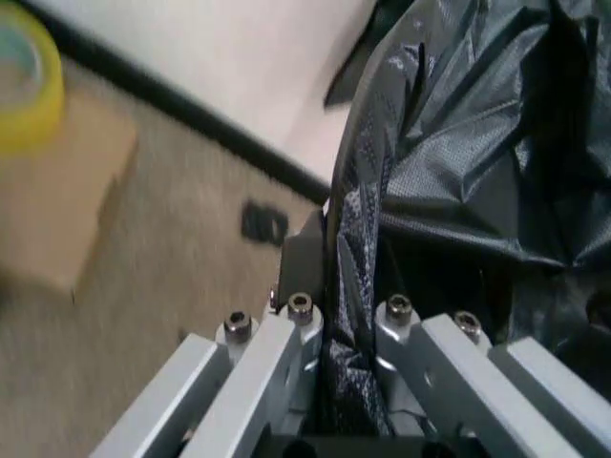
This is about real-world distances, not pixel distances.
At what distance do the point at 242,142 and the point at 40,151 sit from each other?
10.87 inches

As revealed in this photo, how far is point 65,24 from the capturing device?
422 millimetres

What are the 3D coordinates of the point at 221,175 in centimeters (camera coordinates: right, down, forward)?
(-14.3, -7.2, 53.6)

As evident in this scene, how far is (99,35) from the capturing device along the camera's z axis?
0.429 meters

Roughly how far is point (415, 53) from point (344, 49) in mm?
345

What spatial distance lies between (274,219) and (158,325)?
0.237m

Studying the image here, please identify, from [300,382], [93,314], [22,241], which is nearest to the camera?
[300,382]

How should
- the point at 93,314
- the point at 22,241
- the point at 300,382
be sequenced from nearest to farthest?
the point at 300,382 < the point at 22,241 < the point at 93,314

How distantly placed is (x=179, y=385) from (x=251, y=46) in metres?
0.418

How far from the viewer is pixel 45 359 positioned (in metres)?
0.341

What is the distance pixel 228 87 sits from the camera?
47.1 centimetres

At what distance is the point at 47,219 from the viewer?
1.092 feet

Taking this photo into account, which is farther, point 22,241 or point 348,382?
point 22,241

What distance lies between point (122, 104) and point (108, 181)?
0.486 ft

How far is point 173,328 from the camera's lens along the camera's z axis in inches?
16.62

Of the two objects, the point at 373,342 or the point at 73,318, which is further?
the point at 73,318

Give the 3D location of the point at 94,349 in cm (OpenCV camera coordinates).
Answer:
(-25.1, 10.7, 36.8)

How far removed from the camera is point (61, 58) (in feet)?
1.463

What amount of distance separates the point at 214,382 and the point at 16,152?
0.392 meters

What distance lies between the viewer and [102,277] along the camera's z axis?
39.6 centimetres

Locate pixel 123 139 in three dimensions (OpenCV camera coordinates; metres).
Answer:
(-0.237, -0.090, 0.405)

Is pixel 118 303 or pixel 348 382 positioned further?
pixel 118 303

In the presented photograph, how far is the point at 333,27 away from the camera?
398mm
